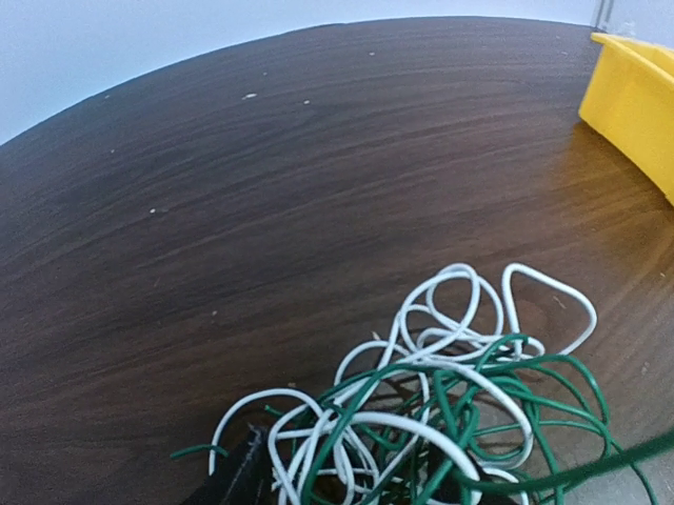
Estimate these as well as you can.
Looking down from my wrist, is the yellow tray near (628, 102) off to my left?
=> no
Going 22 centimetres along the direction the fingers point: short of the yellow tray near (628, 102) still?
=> no
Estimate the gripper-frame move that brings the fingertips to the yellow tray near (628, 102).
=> 20.7 centimetres to the right / 11.9 centimetres up / 15.9 centimetres forward
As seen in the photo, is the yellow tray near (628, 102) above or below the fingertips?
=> above
